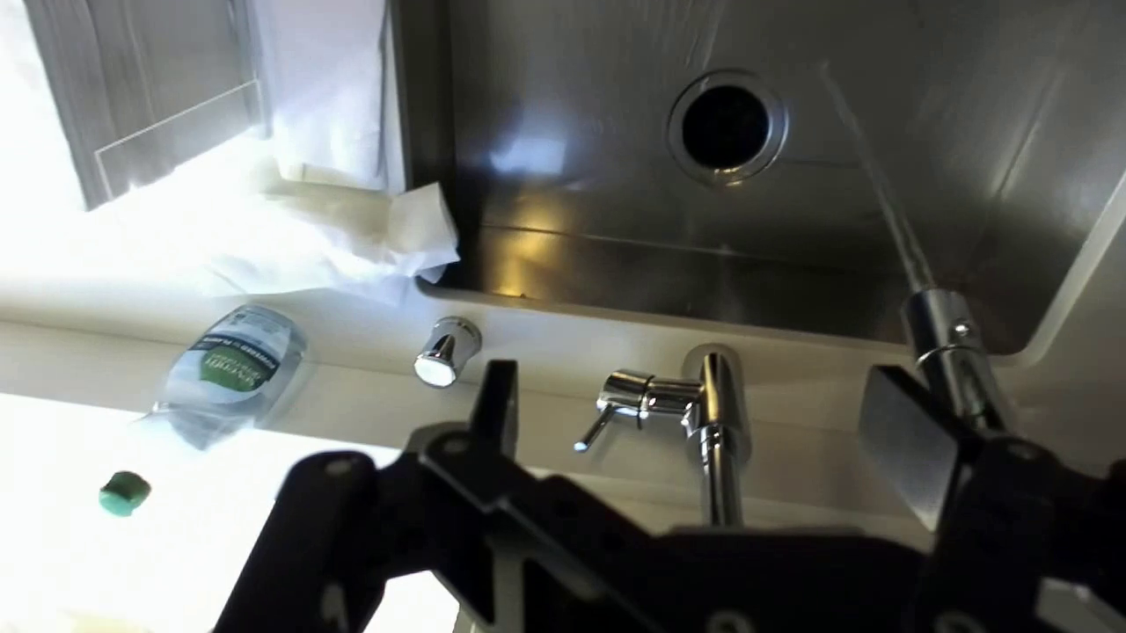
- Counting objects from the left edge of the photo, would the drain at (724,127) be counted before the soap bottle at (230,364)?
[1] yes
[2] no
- [2]
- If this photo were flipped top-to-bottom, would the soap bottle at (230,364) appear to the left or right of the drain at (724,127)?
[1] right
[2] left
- [2]
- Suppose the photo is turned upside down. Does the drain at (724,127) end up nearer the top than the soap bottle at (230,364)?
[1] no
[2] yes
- [1]
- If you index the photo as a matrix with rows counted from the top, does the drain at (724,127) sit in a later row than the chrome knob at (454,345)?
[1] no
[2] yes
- [1]
